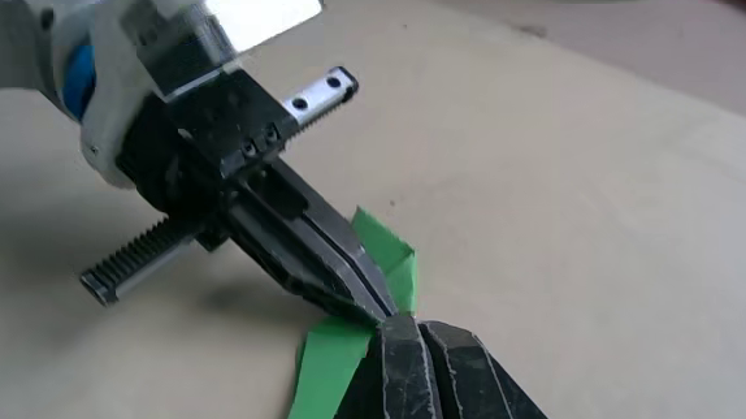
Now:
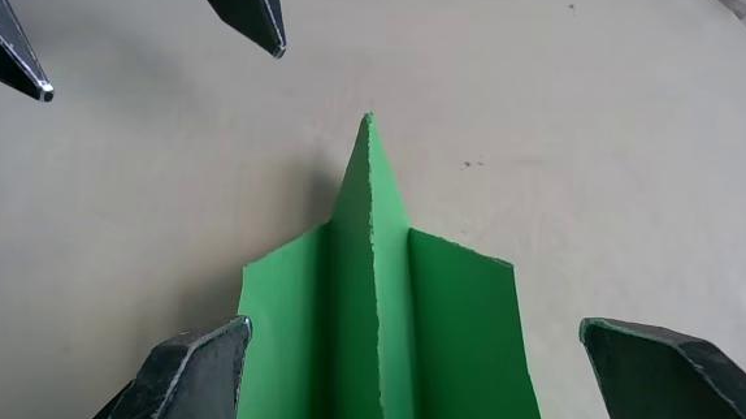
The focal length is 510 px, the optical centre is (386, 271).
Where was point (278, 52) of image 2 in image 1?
moved
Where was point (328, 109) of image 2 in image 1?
hidden
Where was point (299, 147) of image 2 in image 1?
hidden
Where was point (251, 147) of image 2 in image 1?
hidden
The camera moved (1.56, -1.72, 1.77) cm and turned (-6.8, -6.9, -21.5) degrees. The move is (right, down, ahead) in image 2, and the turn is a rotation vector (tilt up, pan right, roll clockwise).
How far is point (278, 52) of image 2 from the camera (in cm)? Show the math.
In image 1: it moved, so can't triangulate
Depth by eye ≈ 18.1 cm
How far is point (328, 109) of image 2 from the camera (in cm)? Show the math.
In image 1: hidden, so can't triangulate
Depth by eye ≈ 21.7 cm
